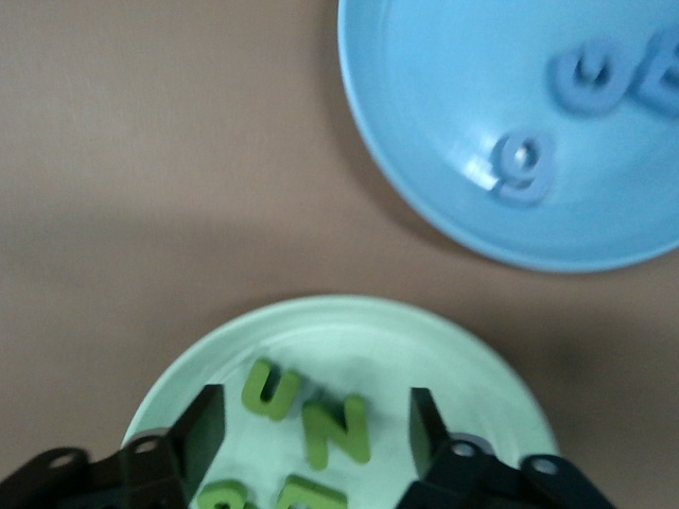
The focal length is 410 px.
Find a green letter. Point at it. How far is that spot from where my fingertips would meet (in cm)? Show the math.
Where the fingertips would meet: pixel (317, 414), depth ≈ 16.4 cm
Green letter: pixel (321, 428), depth ≈ 17.9 cm
Ahead = object depth − fingertip depth = 17.9 − 16.4 = 1.5 cm
Right of the fingertips ≈ 0.1 cm
Down from the fingertips ≈ 1.2 cm
Straight-line distance = √(ahead² + right² + down²) = √(1.5² + 0.1² + 1.2²) = 1.9 cm
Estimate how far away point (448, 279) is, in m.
0.190
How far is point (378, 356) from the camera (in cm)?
18.6
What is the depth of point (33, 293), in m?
0.190
